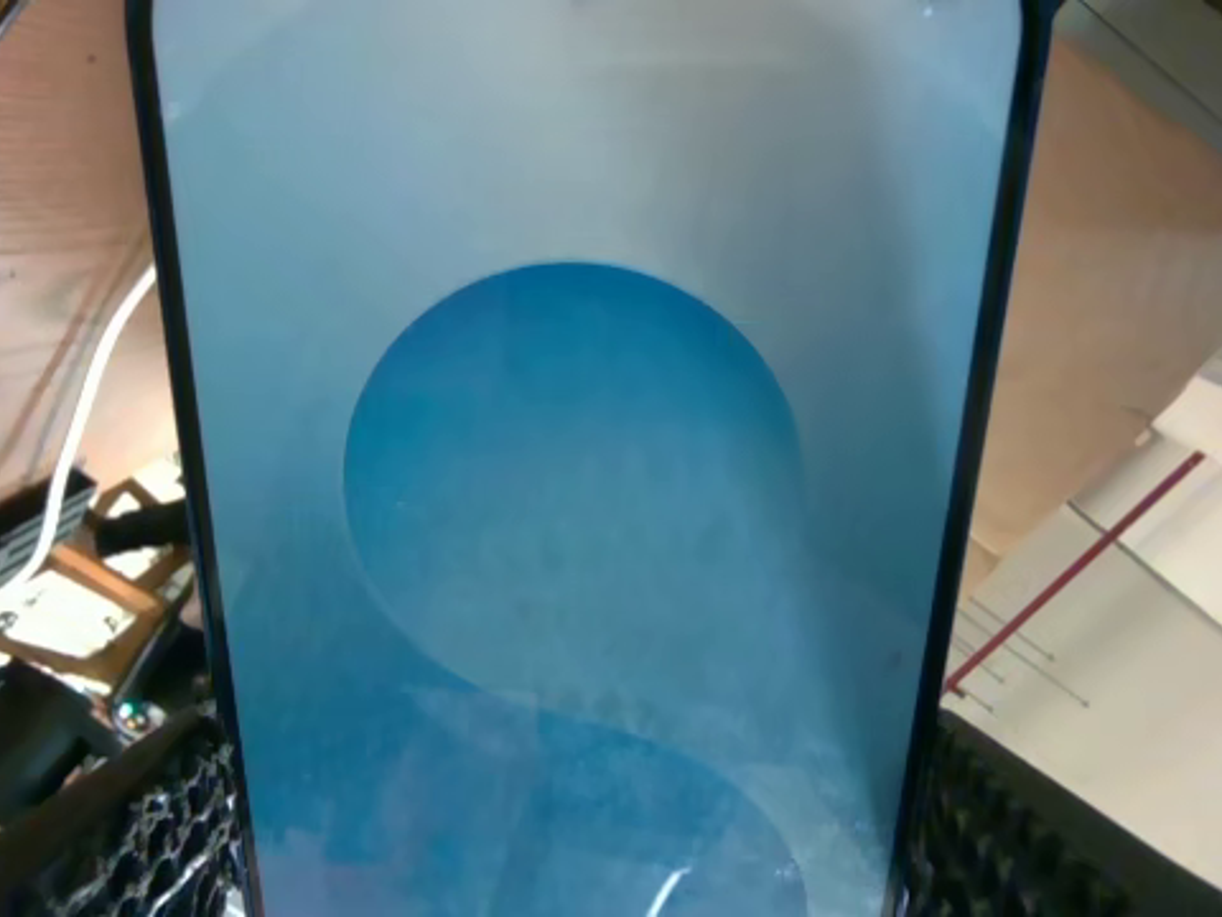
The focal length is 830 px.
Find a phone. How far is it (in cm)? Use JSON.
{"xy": [584, 243], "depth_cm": 7.3}
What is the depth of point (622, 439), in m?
0.078
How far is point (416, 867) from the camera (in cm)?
9.2
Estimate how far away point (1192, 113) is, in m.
0.793
